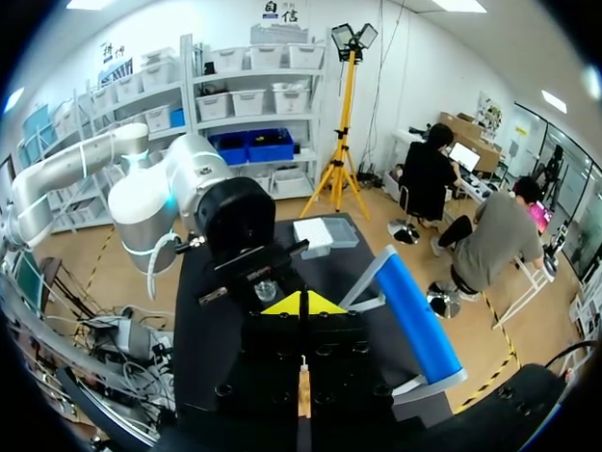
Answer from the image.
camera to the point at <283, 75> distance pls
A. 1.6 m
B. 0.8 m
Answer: A.
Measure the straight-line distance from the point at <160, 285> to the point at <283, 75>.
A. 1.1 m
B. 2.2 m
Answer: B.
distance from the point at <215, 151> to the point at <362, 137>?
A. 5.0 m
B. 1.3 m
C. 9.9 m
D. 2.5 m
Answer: D.
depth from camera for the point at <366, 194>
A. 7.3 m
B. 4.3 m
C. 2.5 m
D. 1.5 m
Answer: C.
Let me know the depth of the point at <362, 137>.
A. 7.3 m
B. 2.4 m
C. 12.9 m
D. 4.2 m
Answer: B.
